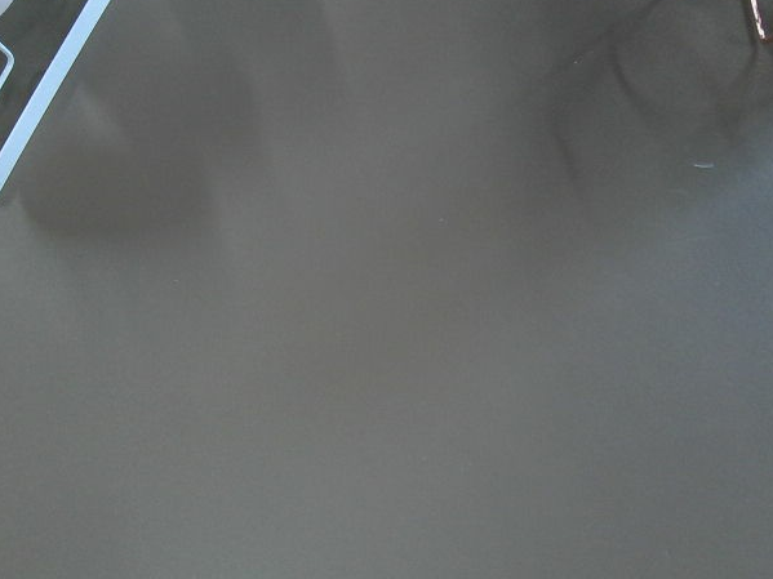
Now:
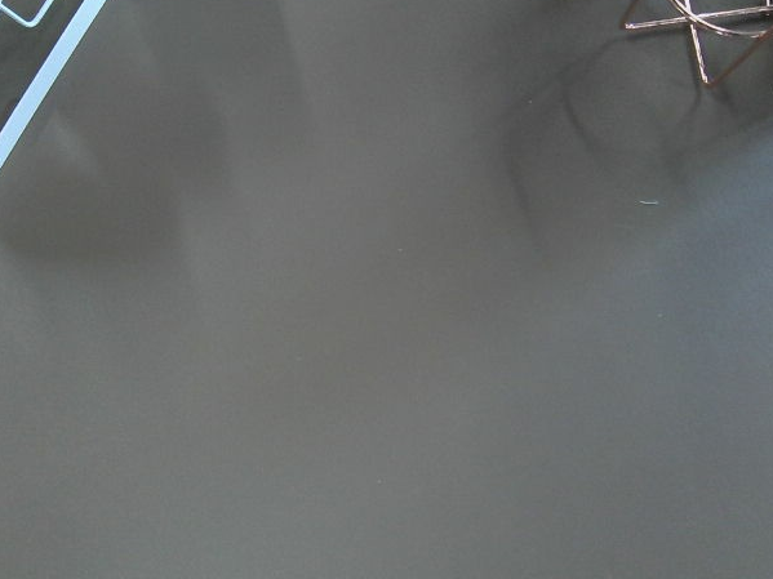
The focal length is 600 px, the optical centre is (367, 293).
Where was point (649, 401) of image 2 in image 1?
[707, 374]
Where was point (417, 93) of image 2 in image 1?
[456, 56]
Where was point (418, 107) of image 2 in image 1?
[457, 71]
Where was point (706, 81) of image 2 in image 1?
[763, 37]
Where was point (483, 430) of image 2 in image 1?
[531, 406]
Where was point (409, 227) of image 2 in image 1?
[450, 196]
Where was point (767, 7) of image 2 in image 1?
out of view
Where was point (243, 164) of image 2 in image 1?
[275, 134]
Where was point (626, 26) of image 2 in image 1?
out of view
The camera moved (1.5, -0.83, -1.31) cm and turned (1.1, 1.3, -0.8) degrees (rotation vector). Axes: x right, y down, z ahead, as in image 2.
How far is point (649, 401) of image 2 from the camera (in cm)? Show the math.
In image 1: (707, 374)
Lens distortion: small
With the camera's turn undone = (707, 374) rotated by (-1.1, -1.3, 0.8) degrees = (689, 389)
Parallax in x = 689 - 649 = 40 px
Pixels from centre = 689 - 367 = 322 px
Depth = (focal length · move right - pixels from centre · move ahead) / parallax = (600 · 1.5 - 322 · (-1.31)) / 40 = (900 - (-421.82)) / 40 = 1321.82 / 40 = 33.0 cm
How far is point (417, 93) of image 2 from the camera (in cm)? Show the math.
In image 1: (456, 56)
Lens distortion: small
With the camera's turn undone = (456, 56) rotated by (-1.1, -1.3, 0.8) degrees = (445, 71)
Parallax in x = 445 - 417 = 28 px
Pixels from centre = 445 - 367 = 78 px
Depth = (focal length · move right - pixels from centre · move ahead) / parallax = (600 · 1.5 - 78 · (-1.31)) / 28 = (900 - (-102.18)) / 28 = 1002.18 / 28 = 35.8 cm
